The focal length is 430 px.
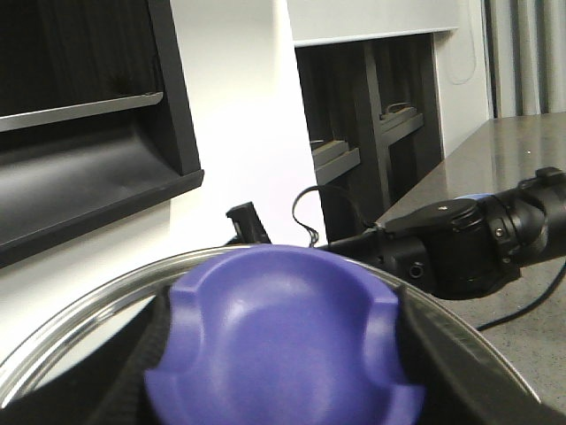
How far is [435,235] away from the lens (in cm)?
31.8

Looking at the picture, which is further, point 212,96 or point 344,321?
point 212,96

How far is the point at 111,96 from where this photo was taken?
20.13 inches

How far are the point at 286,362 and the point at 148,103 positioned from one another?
46.8cm

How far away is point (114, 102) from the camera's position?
1.545ft

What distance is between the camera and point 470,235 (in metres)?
0.31

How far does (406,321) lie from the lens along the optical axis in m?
0.09

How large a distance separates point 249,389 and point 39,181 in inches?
17.60

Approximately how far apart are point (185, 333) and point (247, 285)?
21 mm

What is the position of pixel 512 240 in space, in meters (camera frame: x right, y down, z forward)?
(0.161, 0.033, 0.308)

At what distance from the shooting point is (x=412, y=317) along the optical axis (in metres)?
0.09

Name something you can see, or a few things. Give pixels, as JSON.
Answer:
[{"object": "glass lid", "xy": [80, 311]}]

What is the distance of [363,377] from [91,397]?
5.3 cm

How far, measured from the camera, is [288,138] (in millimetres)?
871

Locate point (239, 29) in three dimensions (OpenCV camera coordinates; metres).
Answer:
(-0.076, -0.279, 0.744)

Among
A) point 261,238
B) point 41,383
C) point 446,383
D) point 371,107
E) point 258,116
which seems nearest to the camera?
point 446,383

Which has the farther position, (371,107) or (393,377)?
(371,107)

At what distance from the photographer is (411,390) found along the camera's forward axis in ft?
0.26
